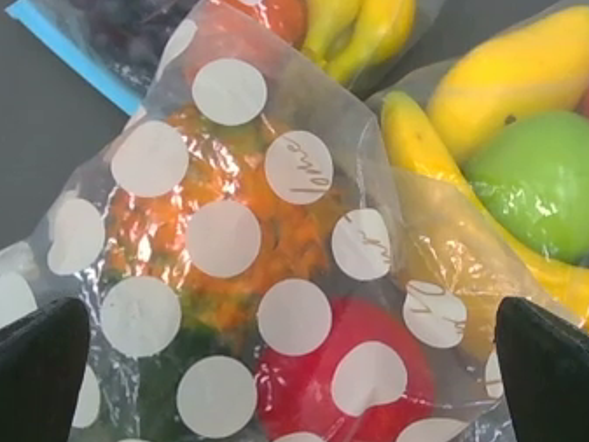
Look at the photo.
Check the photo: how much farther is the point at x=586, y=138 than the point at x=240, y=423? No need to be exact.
6 centimetres
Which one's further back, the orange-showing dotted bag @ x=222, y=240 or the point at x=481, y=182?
The point at x=481, y=182
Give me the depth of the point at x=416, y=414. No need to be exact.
25 centimetres
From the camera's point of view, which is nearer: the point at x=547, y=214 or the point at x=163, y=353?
The point at x=163, y=353
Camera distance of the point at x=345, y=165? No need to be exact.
28 centimetres
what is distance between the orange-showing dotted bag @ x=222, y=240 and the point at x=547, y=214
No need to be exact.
14 centimetres
